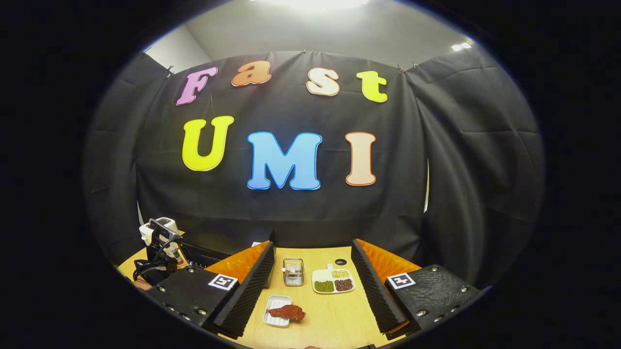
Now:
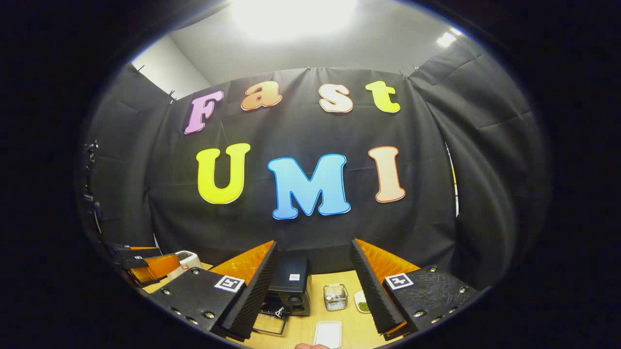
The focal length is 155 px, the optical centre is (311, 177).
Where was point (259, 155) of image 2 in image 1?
[241, 128]
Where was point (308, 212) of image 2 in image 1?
[280, 185]
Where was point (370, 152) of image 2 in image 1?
[347, 136]
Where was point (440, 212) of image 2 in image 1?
[408, 205]
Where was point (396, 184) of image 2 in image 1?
[368, 170]
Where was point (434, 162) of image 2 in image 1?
[411, 154]
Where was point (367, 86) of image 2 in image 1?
[358, 74]
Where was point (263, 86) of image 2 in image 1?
[256, 65]
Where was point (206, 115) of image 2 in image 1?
[199, 89]
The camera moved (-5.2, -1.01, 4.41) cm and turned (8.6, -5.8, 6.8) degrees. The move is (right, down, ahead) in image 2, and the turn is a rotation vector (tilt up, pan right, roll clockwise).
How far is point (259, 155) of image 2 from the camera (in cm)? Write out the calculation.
Match in image 1: (241, 128)
Lens distortion: too large to triangulate
Estimated depth ~ 66.6 cm
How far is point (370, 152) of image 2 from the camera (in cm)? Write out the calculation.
Match in image 1: (347, 136)
Lens distortion: too large to triangulate
Estimated depth ~ 68.1 cm
